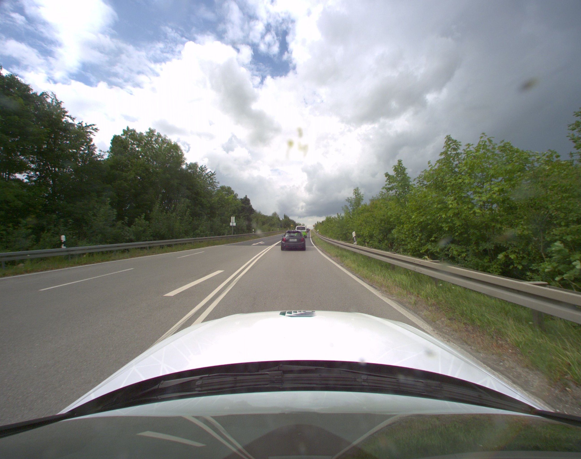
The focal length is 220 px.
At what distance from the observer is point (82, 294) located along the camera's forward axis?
5418 millimetres

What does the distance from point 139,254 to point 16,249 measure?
4.55 metres

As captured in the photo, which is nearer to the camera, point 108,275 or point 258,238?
point 108,275

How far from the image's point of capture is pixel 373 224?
11.9m

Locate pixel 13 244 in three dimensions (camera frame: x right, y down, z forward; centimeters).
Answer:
(-1280, 72, 991)

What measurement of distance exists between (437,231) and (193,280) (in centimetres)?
805

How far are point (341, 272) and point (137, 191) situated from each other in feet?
70.1

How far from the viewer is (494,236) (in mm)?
5324

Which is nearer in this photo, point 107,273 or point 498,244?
point 498,244

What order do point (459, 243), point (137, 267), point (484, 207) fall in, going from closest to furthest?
point (484, 207), point (459, 243), point (137, 267)

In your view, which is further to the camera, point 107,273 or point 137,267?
point 137,267

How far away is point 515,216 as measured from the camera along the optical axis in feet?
16.7

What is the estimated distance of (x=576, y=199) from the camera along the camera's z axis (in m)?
3.70

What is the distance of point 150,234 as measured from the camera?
50.5ft

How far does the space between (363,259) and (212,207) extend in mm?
33504

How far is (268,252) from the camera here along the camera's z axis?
13.8 metres

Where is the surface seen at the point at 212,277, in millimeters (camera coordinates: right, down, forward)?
(-2666, 1558, 7033)

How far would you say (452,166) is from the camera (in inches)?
256

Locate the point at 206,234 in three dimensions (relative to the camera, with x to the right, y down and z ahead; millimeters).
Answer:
(-8941, 664, 22109)

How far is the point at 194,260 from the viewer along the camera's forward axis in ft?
36.4

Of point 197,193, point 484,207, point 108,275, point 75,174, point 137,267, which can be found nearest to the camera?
point 484,207

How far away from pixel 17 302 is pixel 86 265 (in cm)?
589

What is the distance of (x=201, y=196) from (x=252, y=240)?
40.0 feet
